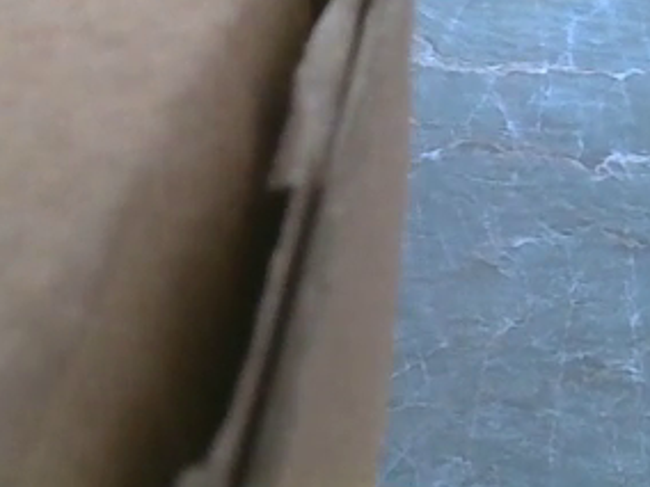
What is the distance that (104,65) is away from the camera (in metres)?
0.068

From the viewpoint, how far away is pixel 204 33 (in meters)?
0.071

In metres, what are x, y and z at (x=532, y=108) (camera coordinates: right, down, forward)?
(0.062, -0.041, 0.272)

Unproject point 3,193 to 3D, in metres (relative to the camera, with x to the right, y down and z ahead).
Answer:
(-0.022, -0.003, 0.059)

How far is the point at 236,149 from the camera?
70 millimetres

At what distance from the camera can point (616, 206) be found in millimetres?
249

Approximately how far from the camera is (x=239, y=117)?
0.070 meters

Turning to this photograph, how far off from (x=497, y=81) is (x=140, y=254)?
0.236 metres

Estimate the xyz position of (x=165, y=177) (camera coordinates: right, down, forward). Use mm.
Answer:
(-11, -5, 63)

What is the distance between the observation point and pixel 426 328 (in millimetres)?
225

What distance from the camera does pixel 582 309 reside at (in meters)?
0.228

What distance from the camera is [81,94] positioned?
0.066m

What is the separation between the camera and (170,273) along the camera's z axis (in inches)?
2.45
